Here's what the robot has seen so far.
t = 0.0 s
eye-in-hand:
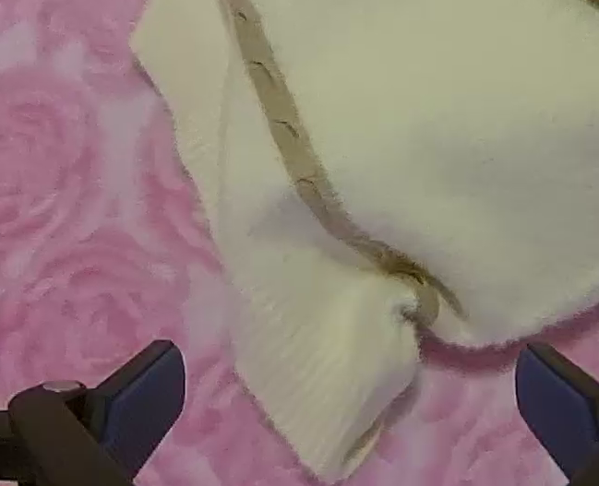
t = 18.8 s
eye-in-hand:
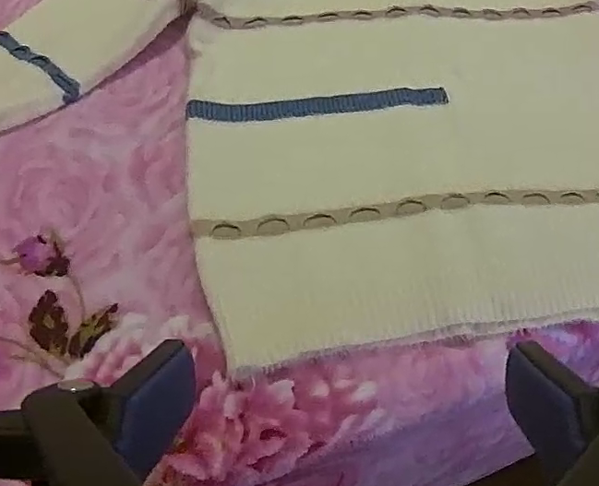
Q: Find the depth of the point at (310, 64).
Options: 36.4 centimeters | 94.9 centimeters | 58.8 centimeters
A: 58.8 centimeters
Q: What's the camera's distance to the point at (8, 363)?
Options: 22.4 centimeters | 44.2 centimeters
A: 44.2 centimeters
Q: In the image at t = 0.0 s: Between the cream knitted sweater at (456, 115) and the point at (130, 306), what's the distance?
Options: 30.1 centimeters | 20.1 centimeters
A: 20.1 centimeters
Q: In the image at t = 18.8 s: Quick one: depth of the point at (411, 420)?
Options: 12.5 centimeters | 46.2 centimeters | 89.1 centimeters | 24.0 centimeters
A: 46.2 centimeters
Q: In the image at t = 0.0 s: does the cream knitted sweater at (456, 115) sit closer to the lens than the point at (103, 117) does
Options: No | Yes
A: Yes
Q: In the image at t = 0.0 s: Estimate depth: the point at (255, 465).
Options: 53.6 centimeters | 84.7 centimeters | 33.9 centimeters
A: 33.9 centimeters
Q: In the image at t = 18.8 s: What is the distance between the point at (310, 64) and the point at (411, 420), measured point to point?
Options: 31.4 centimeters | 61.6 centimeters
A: 31.4 centimeters
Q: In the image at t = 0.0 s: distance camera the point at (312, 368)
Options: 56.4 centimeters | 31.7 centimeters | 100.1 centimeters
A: 31.7 centimeters
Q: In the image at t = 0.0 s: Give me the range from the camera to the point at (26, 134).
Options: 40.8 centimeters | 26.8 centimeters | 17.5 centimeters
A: 40.8 centimeters
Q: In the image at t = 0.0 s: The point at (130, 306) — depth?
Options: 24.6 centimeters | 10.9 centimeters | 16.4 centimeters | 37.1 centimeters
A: 37.1 centimeters
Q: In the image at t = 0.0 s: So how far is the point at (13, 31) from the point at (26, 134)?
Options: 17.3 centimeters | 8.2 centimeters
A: 8.2 centimeters
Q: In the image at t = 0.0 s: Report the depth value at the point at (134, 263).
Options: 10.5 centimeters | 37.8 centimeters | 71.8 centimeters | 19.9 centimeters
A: 37.8 centimeters
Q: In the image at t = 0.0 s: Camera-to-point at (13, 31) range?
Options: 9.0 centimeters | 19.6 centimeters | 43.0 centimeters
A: 43.0 centimeters
